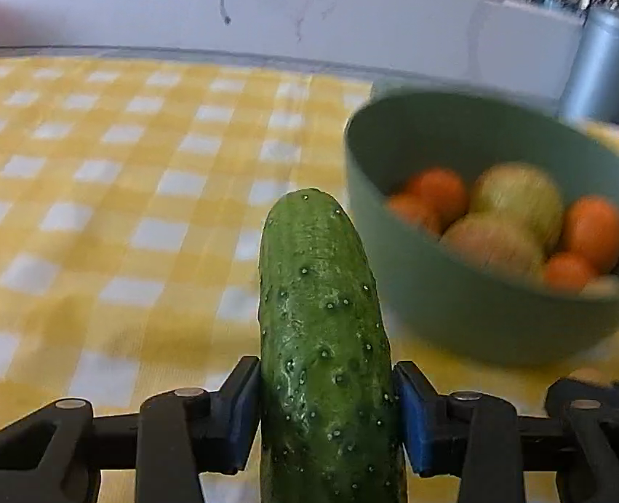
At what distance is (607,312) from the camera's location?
0.206m

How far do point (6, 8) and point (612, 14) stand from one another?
197.5 centimetres

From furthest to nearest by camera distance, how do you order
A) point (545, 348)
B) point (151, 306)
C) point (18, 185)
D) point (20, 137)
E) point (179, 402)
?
point (20, 137), point (18, 185), point (151, 306), point (545, 348), point (179, 402)

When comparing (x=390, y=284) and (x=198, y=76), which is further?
(x=198, y=76)

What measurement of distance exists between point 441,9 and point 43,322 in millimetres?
1608

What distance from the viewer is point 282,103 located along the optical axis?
47.6 cm

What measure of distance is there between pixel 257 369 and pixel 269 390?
0.012 m

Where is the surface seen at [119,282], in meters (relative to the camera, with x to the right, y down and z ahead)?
(-0.104, 0.017, 0.285)

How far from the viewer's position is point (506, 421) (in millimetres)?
86

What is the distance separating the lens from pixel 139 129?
0.415m

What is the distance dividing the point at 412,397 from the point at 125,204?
0.274 m

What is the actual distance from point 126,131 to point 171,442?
374 millimetres

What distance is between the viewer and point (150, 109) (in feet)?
1.452

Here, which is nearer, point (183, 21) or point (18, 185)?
point (18, 185)

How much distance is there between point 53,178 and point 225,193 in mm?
126

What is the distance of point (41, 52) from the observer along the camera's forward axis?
5.137 ft

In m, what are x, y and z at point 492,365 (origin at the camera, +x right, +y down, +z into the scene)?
(0.094, 0.060, 0.267)

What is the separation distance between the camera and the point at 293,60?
165.5 centimetres

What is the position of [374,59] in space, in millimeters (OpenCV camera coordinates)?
(206, -615, 1656)

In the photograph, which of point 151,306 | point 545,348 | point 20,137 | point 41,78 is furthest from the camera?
point 41,78

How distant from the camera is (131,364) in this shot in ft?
0.802

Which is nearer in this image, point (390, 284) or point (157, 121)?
point (390, 284)

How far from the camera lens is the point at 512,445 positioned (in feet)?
0.256
